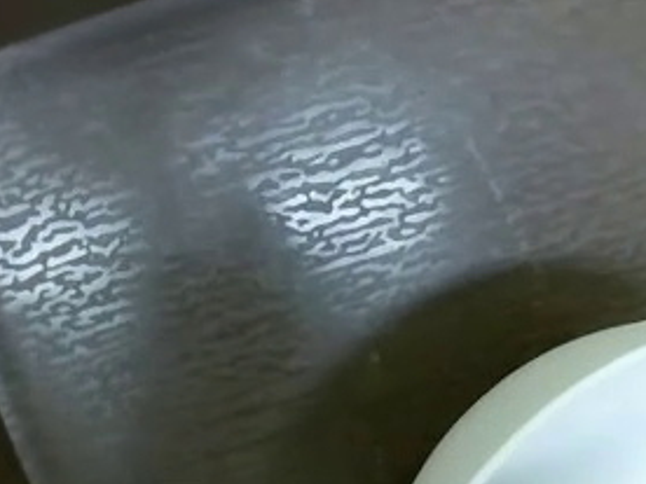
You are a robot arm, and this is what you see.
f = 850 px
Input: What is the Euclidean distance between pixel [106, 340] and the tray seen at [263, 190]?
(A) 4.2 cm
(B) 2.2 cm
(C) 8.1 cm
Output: A
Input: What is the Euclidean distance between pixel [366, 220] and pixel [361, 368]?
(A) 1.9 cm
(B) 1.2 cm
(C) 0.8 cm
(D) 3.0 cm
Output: D
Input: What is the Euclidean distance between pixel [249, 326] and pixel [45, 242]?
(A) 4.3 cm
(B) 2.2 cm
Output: A
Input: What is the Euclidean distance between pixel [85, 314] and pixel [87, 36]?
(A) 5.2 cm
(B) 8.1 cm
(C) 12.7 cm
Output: A
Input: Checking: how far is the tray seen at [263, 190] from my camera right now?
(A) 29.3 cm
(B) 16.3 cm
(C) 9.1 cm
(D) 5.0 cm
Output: B
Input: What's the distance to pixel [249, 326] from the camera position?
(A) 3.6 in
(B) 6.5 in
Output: B
